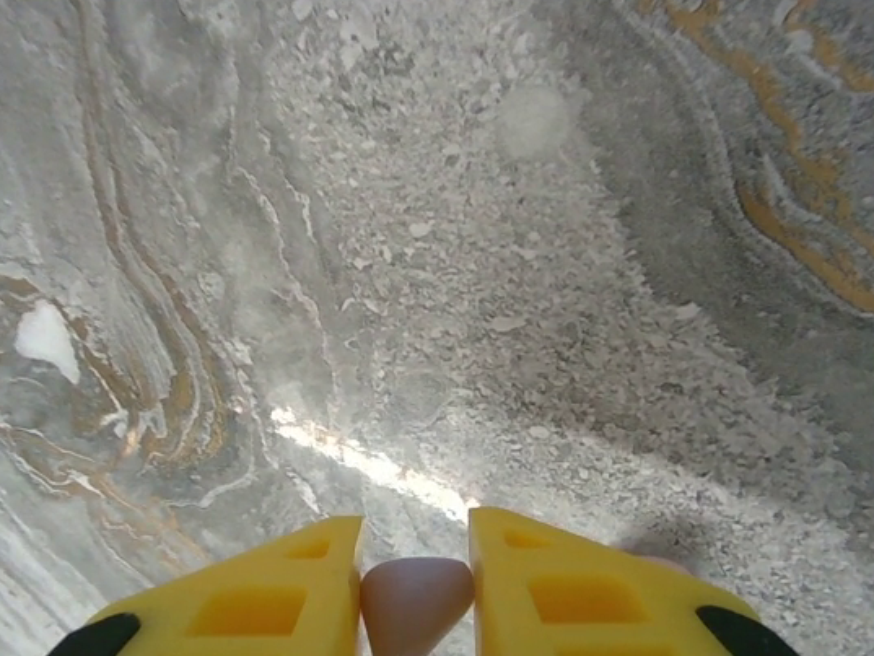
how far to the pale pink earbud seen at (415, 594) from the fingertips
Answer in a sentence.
The pale pink earbud seen at (415, 594) sits 7 mm from the gripper's fingertips.
